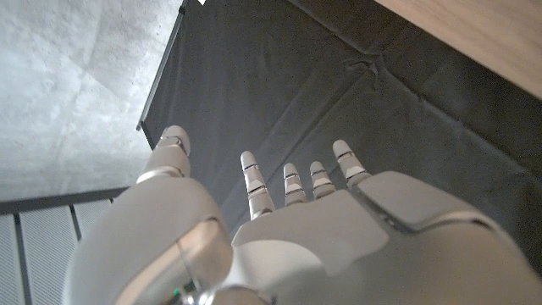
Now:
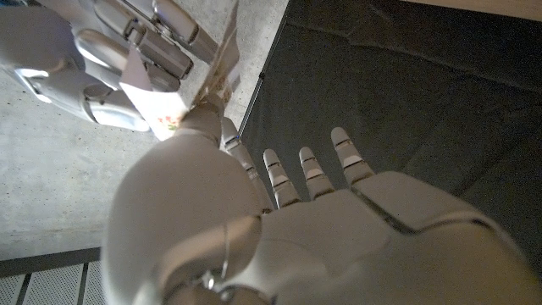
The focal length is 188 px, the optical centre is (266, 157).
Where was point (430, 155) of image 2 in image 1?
[306, 95]
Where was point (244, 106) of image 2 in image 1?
[163, 44]
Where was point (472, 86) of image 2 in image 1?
[334, 44]
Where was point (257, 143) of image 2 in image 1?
[177, 86]
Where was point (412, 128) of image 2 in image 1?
[298, 74]
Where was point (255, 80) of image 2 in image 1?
[175, 14]
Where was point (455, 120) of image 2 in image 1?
[322, 69]
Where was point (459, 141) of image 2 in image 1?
[322, 85]
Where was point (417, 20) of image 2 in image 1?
out of view
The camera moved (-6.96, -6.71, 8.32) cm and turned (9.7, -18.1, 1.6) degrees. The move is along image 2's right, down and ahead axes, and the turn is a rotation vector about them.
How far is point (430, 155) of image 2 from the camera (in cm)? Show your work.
Same point in image 1: (306, 95)
Lens distortion: small, but non-square pixels can throw off triangulation
Depth by eye ~ 36.4 cm
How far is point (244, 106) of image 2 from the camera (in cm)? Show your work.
Same point in image 1: (163, 44)
Lens distortion: small, but non-square pixels can throw off triangulation
Depth by eye ~ 96.7 cm
